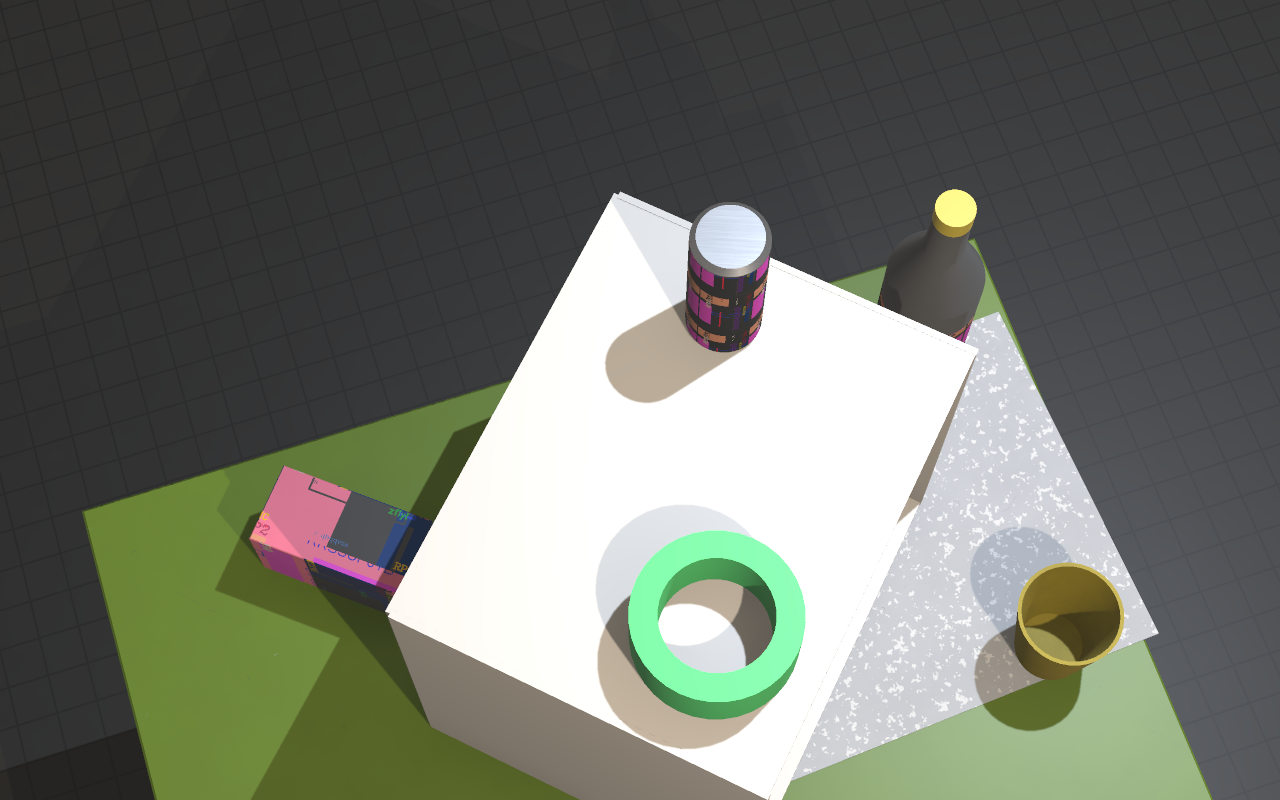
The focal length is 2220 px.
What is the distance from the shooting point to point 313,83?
105.00 inches

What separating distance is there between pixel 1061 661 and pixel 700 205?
104.4 centimetres

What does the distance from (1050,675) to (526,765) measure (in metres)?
0.418

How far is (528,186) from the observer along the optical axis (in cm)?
261.8

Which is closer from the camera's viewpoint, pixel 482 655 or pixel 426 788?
pixel 482 655

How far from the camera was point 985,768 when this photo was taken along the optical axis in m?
1.756

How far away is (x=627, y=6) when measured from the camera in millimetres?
2705

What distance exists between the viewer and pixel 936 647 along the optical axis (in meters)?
1.790

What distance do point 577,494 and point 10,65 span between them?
1457 millimetres

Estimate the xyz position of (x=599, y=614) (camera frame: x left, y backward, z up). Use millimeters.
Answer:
(27, -1465, -141)

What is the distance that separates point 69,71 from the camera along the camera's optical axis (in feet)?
8.769

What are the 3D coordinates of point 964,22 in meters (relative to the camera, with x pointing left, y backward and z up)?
(-0.394, -2.697, 0.458)

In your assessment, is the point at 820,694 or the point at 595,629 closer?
the point at 595,629

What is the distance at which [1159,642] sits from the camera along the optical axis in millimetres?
2419

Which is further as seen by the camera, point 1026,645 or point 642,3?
point 642,3

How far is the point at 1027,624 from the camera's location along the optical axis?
1.793m

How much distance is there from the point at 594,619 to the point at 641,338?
0.203 m
